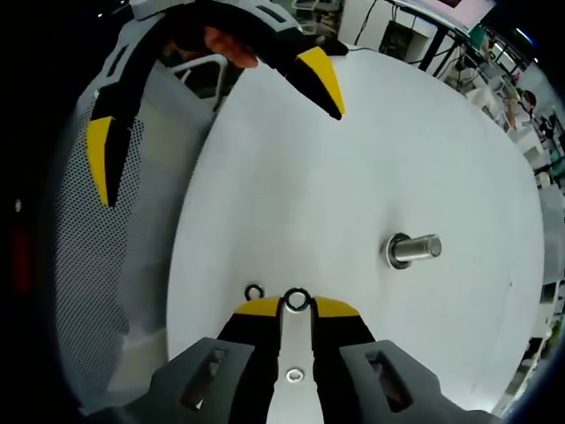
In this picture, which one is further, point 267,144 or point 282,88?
point 282,88

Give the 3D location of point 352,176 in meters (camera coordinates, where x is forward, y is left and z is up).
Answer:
(0.191, -0.068, 0.043)

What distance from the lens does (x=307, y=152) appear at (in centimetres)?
19.8

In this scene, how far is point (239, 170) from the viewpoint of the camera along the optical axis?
19.4 centimetres

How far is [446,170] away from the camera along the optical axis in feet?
0.64

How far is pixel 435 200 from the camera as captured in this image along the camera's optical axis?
0.18m

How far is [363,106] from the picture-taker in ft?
0.71

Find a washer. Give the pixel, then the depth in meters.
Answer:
(297, 299), 0.127 meters

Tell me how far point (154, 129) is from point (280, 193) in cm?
15.6

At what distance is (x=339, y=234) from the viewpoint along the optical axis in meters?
0.18

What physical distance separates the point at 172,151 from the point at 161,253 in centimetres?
12.3

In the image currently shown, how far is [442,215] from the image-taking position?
0.592 feet

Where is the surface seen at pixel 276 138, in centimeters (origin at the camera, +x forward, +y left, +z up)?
(20.3, 1.5, 9.0)

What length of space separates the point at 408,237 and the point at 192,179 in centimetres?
23.9

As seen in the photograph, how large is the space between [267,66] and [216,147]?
185 mm

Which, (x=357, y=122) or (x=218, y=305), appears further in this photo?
(x=357, y=122)

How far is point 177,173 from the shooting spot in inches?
7.47
